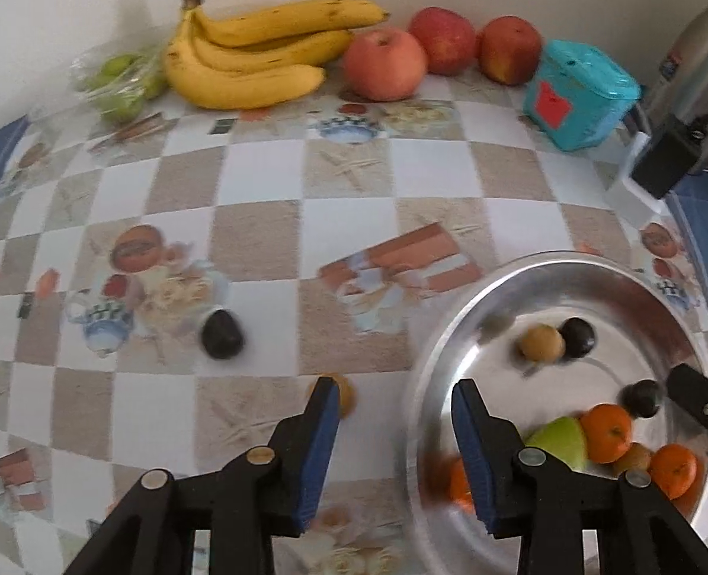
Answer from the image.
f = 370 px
So how far away from us is the surface at (185, 469) in this picture? I need it in m. A rough figure will do. 0.18
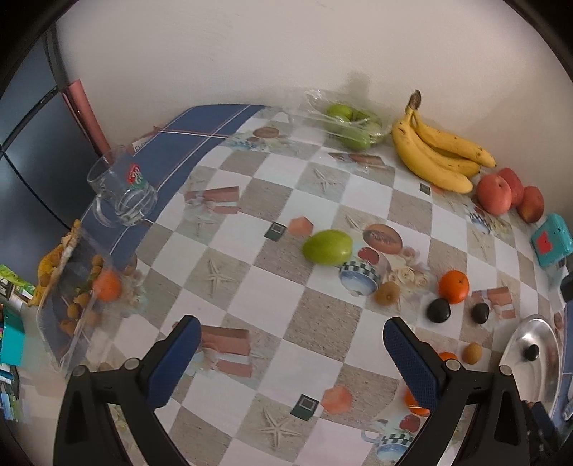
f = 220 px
So how far away from us is the surface at (120, 216) in this picture? I need it in m. A rough figure will do. 0.28
